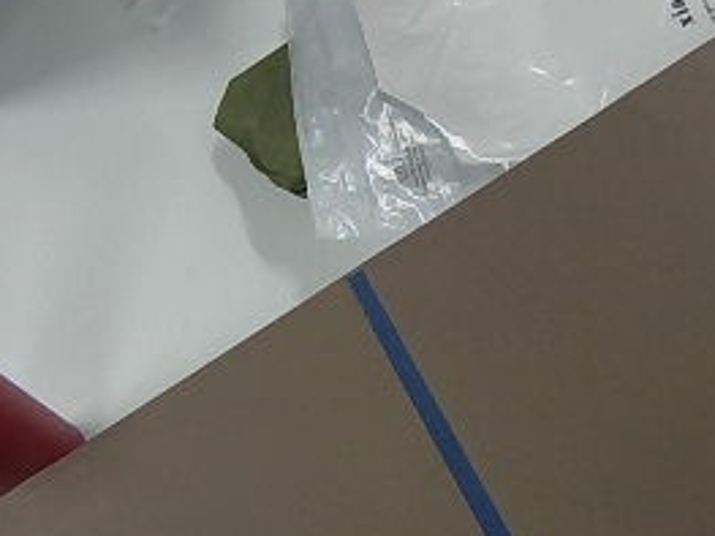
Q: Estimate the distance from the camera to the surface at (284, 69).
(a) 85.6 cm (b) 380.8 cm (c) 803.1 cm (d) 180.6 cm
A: a
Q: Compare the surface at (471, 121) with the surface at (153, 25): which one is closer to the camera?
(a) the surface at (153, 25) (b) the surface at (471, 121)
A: b
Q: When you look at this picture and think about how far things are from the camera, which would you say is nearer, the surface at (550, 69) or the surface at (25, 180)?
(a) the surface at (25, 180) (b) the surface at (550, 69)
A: b
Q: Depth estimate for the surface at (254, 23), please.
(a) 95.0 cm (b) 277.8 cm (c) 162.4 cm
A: a
